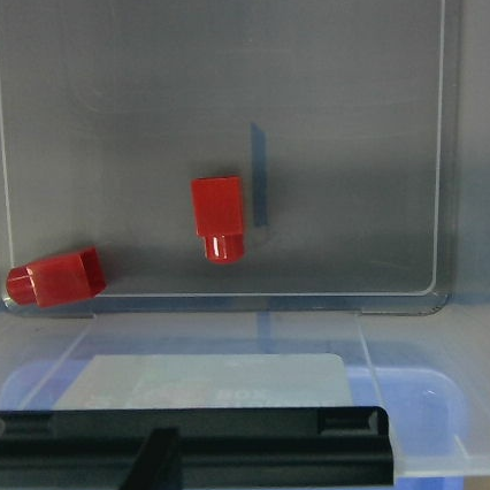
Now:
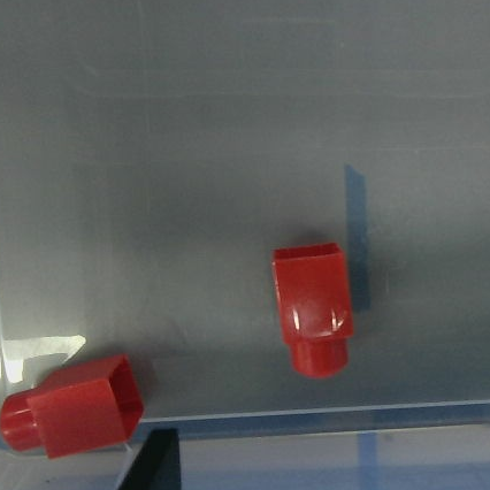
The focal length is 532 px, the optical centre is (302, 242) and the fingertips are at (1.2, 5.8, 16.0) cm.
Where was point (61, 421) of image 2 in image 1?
[48, 281]
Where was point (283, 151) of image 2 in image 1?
[207, 111]
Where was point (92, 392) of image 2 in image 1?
[69, 263]
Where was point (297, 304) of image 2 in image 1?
[206, 211]
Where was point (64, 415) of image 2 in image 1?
[51, 277]
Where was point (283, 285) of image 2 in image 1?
[198, 199]
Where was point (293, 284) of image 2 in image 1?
[205, 198]
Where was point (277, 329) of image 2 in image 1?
[195, 229]
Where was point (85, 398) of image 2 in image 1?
[65, 266]
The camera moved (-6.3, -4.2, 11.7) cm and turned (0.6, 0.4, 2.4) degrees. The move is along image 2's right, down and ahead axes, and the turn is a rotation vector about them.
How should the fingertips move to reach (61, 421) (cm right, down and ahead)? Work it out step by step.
In image 1: (48, 281)
Lens distortion: small
Without the rotation = (48, 281) rotated by (-0.6, -0.4, -2.4) degrees = (45, 297)
Shift in y = 297 - 421 = -124 px
Pixels from centre = 297 - 242 = 55 px
Depth = (focal length · move down - pixels from centre · move ahead) / shift = (532 · (-4.2) - 55 · 11.7) / (-124) = (-2234.4 - 643.5) / (-124) = -2877.9 / (-124) = 23.2 cm
Right of the camera = (x - centre x) · depth / focal length = (61 - 302) · 23.2 / 532 = -10.5 cm
Down from the camera = (y - centre y) · depth / focal length = (421 - 242) · 23.2 / 532 = 7.8 cm
From the fingertips = (right, down, depth) - fingertips = (-10.5, 7.8, 23.2) - (1.2, 5.8, 16.0) = (-11.7, 2.0, 7.2) cm
If I closed now, would that point be between the fingertips? no
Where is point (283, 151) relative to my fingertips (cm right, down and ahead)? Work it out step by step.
In image 1: (207, 111)
Lens distortion: small
Without the rotation = (207, 111) rotated by (-0.6, -0.4, -2.4) degrees = (198, 121)
Shift in x = 198 - 283 = -85 px
Pixels from centre = 198 - 302 = -104 px
Depth = (focal length · move right - pixels from centre · move ahead) / shift = (532 · (-6.3) - (-104) · 11.7) / (-85) = (-3351.6 - (-1216.8)) / (-85) = -2134.8 / (-85) = 25.1 cm
Right of the camera = (x - centre x) · depth / focal length = (283 - 302) · 25.1 / 532 = -0.9 cm
Down from the camera = (y - centre y) · depth / focal length = (151 - 242) · 25.1 / 532 = -4.3 cm
From the fingertips = (right, down, depth) - fingertips = (-0.9, -4.3, 25.1) - (1.2, 5.8, 16.0) = (-2.1, -10.1, 9.1) cm
If I closed now, would that point be between the fingertips? no
